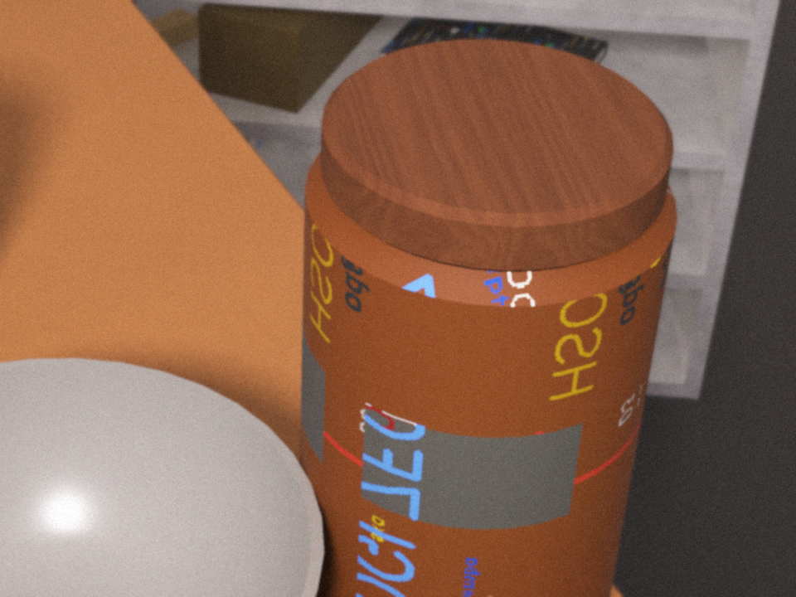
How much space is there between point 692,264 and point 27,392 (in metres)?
1.258

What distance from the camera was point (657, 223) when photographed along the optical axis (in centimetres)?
37.5

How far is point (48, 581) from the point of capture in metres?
0.457

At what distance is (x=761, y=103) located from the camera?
2222 millimetres

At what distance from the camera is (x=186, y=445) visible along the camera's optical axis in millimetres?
454

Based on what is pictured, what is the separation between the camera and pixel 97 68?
0.692 meters

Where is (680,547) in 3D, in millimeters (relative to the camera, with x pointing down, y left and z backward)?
(230, -260, -1555)

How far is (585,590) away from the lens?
0.424 meters

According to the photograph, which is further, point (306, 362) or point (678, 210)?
point (678, 210)

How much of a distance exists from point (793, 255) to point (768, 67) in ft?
1.473

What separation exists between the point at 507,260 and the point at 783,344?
59.42 inches

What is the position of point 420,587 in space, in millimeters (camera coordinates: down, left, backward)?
(70, -5, -407)

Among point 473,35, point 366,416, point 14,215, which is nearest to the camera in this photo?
point 366,416

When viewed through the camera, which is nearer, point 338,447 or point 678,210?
point 338,447

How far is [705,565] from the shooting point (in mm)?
1538

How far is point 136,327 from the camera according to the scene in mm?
556

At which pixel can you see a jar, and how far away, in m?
[480, 319], 0.356 m

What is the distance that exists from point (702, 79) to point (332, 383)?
133.6 centimetres
